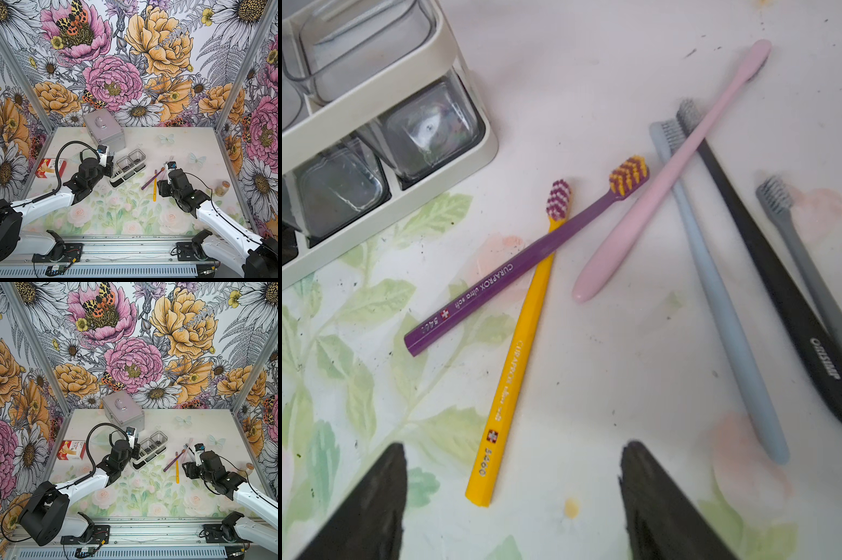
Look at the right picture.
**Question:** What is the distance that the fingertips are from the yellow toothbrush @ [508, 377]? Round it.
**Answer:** 4 in away.

